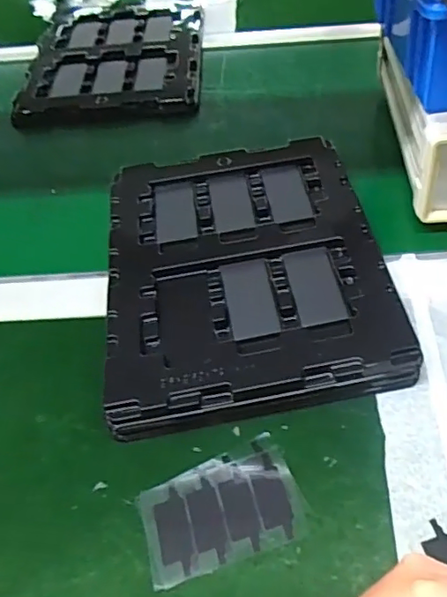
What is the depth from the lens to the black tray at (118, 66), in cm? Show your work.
Opposite edges: (12, 102), (201, 87)
Actual span across the line of sight ≈ 25.2 cm
Span in pixels = sqrt((201 - 12)^2 + (102 - 87)^2) = 190 px
Focal length ≈ 550 px
Depth = focal length * actual span / span in pixels = 550 * 25.2 / 190 = 72.9 cm
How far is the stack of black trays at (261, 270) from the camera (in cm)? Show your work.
Opposite edges: (103, 405), (419, 345)
Actual span across the line of sight ≈ 27.0 cm
Span in pixels = sqrt((419 - 103)^2 + (405 - 345)^2) = 322 px
Depth = focal length * actual span / span in pixels = 550 * 27.0 / 322 = 46.1 cm
